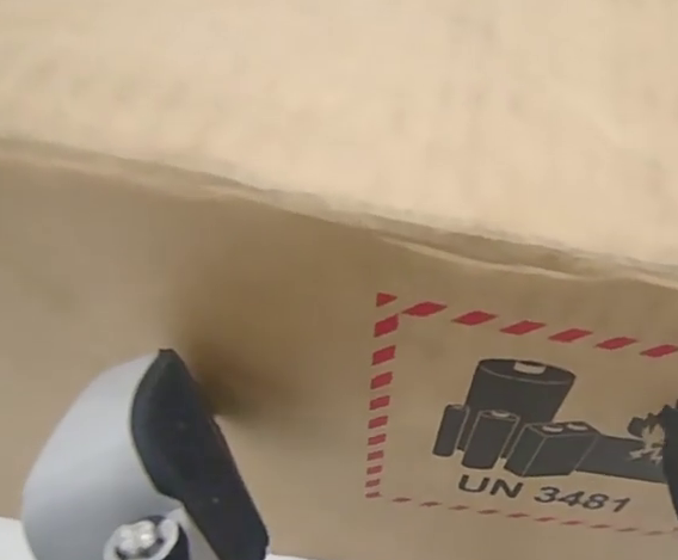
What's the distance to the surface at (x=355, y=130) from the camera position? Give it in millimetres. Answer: The surface at (x=355, y=130) sits about 96 millimetres away.
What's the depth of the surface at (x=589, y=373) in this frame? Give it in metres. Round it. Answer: Depth: 0.10 metres.
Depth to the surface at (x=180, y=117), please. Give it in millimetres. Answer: I'd estimate 96 millimetres.
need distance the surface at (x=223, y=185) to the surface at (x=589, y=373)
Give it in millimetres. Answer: That's roughly 69 millimetres.
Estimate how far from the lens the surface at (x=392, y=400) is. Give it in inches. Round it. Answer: 5 inches, roughly.
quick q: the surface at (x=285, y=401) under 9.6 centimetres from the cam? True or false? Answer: false
